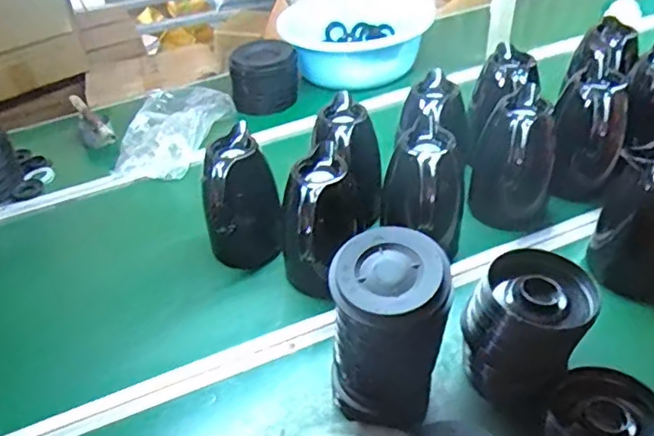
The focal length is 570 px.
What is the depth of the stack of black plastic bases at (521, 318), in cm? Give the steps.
Edges: (564, 257), (480, 396)
Physical size: about 19.6 cm
Size in the image = sqrt((564 - 480)^2 + (396 - 257)^2) = 162 px
Depth = focal length * physical size / size in the image = 570 * 19.6 / 162 = 69.0 cm
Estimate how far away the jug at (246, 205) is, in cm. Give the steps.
Edges: (235, 124), (261, 267)
Physical size: about 23.3 cm
Size in the image = sqrt((261 - 235)^2 + (267 - 124)^2) = 145 px
Depth = focal length * physical size / size in the image = 570 * 23.3 / 145 = 91.6 cm
